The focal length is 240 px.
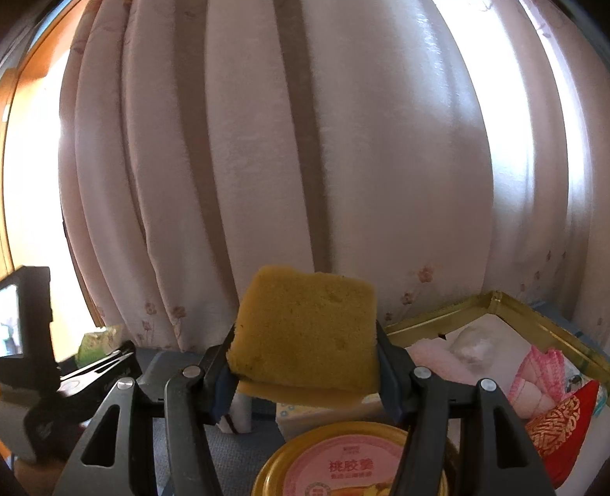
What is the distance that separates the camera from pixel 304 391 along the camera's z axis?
0.08 metres

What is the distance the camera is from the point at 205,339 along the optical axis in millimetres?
274

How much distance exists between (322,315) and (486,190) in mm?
236

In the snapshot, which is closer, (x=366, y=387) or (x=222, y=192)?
(x=366, y=387)

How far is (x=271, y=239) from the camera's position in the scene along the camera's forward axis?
22.7 cm

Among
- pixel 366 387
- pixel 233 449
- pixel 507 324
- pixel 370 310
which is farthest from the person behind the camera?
pixel 507 324

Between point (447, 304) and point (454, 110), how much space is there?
0.733 ft

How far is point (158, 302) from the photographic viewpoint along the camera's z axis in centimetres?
26.1

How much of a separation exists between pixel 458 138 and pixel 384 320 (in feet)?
0.72

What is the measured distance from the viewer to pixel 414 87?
174 mm

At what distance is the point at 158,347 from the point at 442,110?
456mm

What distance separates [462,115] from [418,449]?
26.5 cm

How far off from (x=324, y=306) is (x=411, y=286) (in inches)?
7.42

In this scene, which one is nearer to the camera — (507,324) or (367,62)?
(367,62)

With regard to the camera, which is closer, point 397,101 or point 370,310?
point 370,310

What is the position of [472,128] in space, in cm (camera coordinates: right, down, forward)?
(17.1, -12.7, 18.0)

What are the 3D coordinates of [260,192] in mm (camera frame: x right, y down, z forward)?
(-40, -51, 210)

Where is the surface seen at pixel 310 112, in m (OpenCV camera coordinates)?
(0.005, -0.130, 0.203)

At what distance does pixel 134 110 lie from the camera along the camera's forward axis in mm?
159

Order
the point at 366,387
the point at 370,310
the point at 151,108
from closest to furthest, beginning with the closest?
the point at 366,387
the point at 370,310
the point at 151,108

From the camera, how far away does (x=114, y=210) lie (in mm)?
214

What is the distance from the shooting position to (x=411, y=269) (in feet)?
0.79

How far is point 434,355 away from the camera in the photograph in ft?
0.51
